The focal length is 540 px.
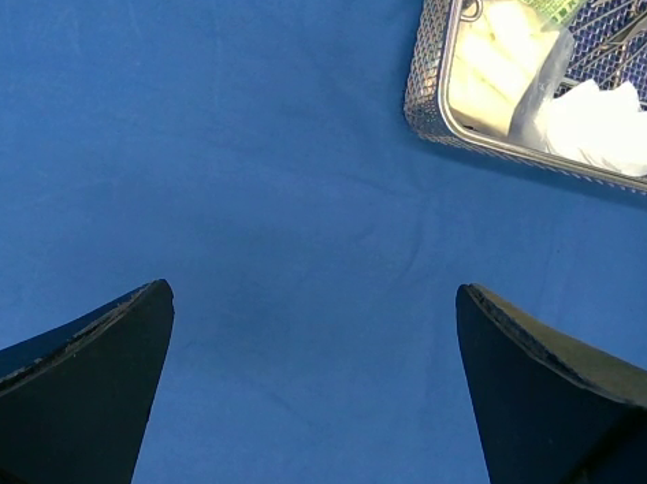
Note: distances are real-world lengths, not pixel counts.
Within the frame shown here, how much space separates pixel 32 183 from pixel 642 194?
1.415ft

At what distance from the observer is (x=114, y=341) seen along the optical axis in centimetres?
11.1

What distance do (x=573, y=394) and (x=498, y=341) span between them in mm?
36

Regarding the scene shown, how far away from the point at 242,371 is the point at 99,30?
22.5cm

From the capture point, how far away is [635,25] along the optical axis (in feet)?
1.265

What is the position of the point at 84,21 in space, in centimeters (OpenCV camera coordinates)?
(-13.8, -12.7, 30.7)

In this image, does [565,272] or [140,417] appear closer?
[140,417]

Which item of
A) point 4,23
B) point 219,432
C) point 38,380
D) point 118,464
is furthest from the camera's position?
point 219,432

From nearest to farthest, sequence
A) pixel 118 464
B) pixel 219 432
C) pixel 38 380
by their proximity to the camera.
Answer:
pixel 38 380 < pixel 118 464 < pixel 219 432

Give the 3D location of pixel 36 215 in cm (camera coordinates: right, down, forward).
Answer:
(-16.7, -1.6, 31.4)

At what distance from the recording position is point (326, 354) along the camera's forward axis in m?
0.368

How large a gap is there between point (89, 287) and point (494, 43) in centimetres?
29.2

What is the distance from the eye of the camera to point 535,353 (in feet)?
0.308

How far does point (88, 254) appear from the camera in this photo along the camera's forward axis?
32.4 cm

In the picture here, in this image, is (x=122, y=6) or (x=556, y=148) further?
(x=556, y=148)

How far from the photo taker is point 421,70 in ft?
1.087

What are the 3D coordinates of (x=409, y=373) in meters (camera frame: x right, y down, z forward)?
(0.062, 0.094, 0.384)

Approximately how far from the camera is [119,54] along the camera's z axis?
313mm

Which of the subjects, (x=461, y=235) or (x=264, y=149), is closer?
(x=264, y=149)

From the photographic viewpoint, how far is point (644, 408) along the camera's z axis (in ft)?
0.209

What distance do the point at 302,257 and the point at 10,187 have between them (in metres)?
0.178

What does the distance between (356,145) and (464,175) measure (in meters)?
0.082

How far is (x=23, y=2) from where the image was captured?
298mm
